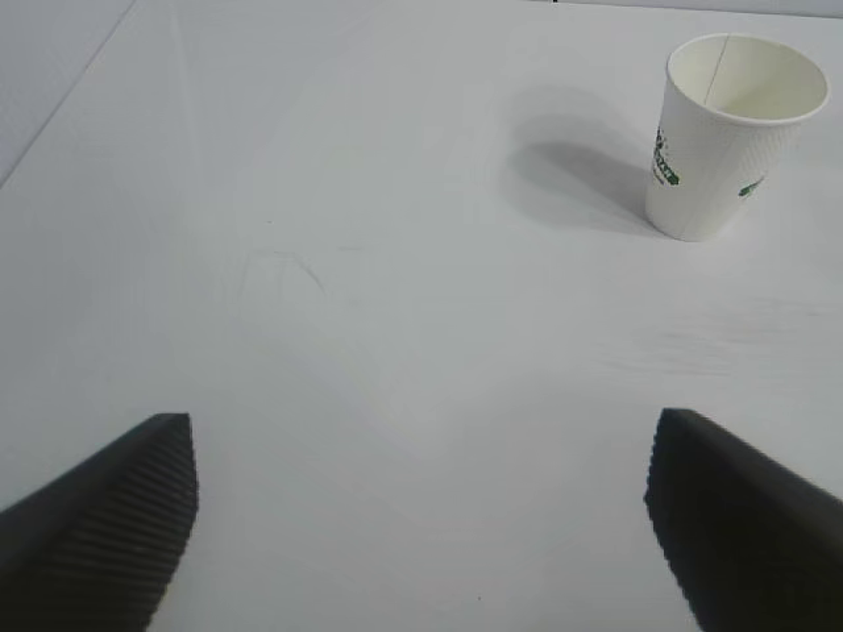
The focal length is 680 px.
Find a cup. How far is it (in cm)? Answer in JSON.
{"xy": [742, 92], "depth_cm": 44.6}
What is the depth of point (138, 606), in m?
0.10
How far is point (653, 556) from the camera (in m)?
0.35
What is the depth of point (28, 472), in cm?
38.6
